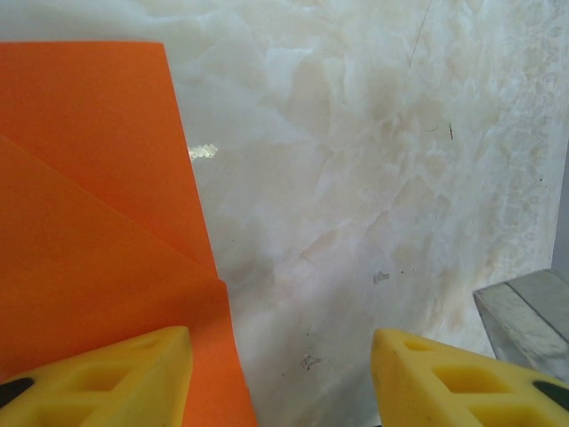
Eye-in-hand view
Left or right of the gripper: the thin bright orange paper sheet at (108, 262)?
left

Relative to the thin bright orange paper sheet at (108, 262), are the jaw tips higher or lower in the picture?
lower

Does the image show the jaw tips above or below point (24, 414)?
above

